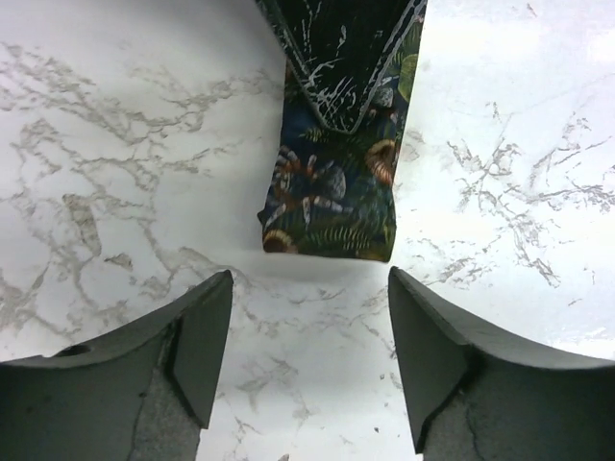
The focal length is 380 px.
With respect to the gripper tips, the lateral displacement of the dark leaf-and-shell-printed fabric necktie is 8 mm right.
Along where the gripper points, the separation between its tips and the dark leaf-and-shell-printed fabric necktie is 20 mm.
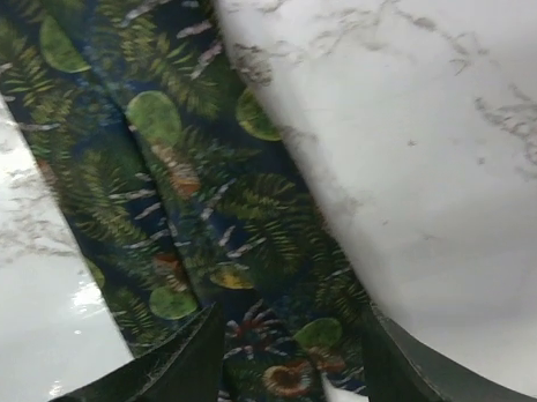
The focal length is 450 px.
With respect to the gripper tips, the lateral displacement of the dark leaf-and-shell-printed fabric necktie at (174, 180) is 35 mm left.
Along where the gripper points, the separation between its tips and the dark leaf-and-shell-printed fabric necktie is 27 mm.
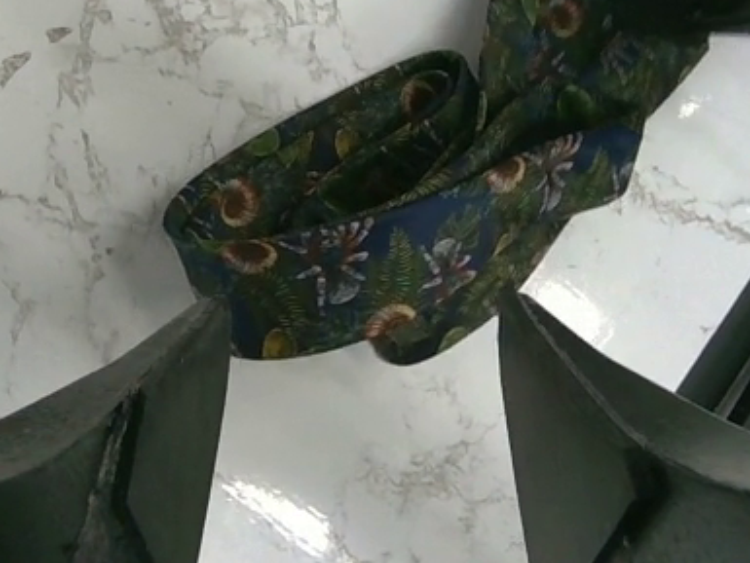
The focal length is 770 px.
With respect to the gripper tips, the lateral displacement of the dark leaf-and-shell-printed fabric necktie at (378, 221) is 5 mm right.
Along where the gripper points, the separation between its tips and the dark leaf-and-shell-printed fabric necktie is 70 mm.
